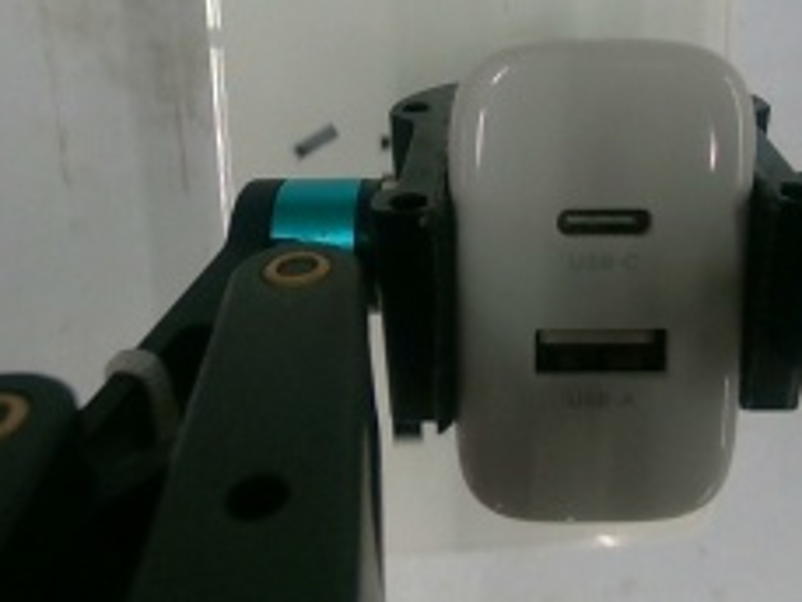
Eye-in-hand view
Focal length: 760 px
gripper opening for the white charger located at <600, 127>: 3.4 centimetres
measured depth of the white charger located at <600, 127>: 8.9 centimetres
